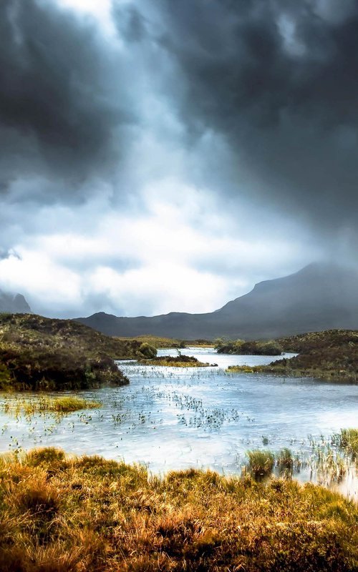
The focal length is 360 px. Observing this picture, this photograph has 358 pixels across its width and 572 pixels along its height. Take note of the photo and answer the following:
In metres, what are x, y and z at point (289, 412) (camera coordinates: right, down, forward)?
(6.44, 7.36, 21.14)

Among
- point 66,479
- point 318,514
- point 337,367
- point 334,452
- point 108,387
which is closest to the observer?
point 318,514

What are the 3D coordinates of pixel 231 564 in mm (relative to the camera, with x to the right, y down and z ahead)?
(798, 4229, 5508)

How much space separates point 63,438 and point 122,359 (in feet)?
194

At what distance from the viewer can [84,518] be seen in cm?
681

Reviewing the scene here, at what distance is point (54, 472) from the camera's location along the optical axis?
9.80 metres

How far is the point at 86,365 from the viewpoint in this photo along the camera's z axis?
32469mm

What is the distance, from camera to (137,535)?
19.8ft

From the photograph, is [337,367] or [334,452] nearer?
[334,452]

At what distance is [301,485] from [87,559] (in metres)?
6.26

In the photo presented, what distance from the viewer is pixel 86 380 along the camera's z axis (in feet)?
102

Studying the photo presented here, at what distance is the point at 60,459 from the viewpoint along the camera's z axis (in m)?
10.9

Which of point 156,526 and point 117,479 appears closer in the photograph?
point 156,526

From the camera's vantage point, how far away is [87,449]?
12.8m

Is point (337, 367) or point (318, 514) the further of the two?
point (337, 367)

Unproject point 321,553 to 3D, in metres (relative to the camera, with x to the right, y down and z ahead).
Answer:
(2.25, 4.22, 5.71)

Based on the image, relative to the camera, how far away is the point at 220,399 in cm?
2594

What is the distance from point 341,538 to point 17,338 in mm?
33201

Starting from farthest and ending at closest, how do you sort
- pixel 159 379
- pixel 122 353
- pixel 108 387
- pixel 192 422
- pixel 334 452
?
1. pixel 122 353
2. pixel 159 379
3. pixel 108 387
4. pixel 192 422
5. pixel 334 452

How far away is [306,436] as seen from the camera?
1541cm

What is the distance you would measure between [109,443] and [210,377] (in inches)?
1188

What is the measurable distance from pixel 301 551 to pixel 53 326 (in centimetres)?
4380

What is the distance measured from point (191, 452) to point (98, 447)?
336 centimetres
